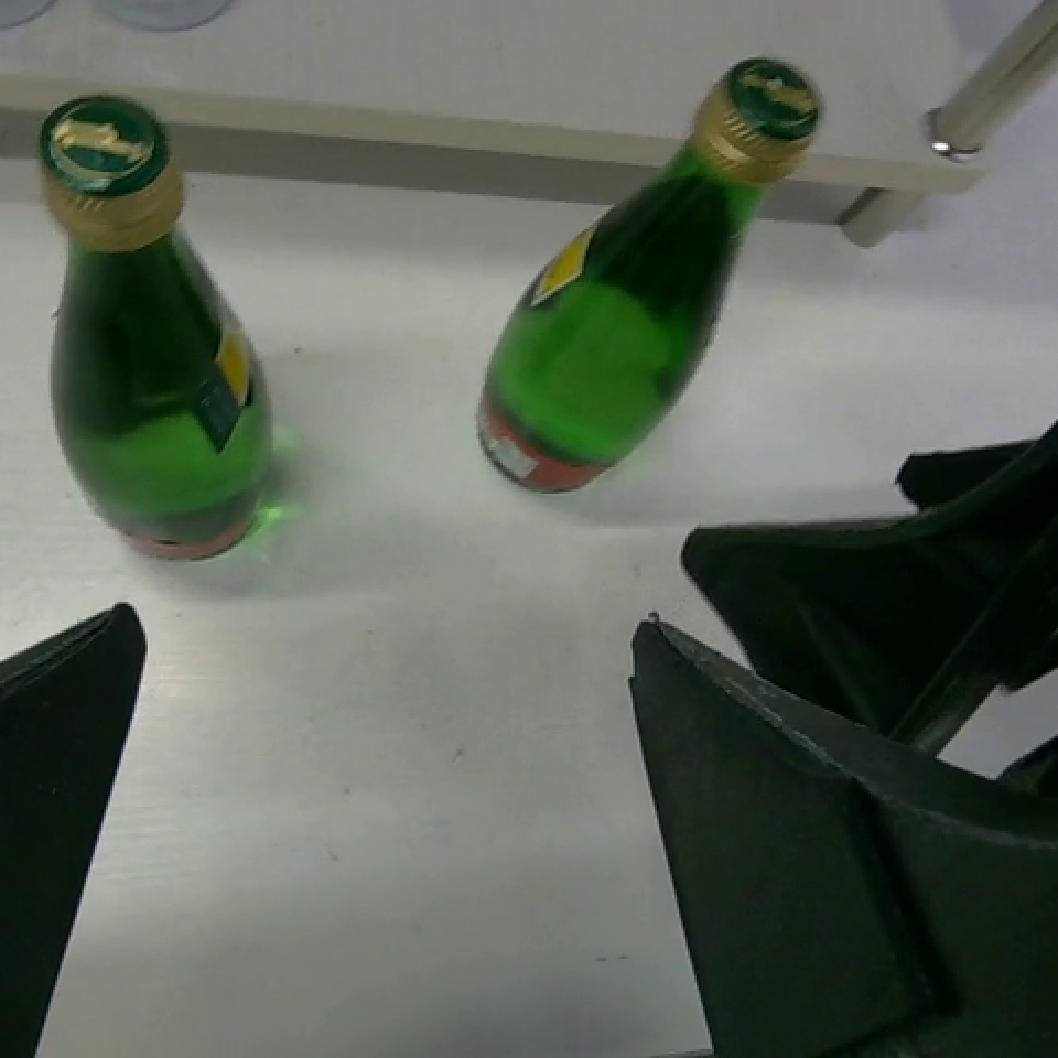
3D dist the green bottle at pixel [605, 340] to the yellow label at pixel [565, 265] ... 2.8 cm
